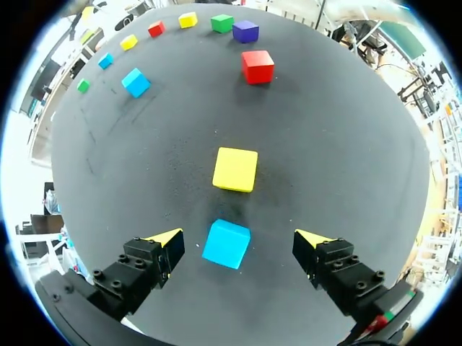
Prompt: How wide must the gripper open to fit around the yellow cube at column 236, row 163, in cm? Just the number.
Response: 2.9

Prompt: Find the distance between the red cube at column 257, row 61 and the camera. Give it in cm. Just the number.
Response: 12.6

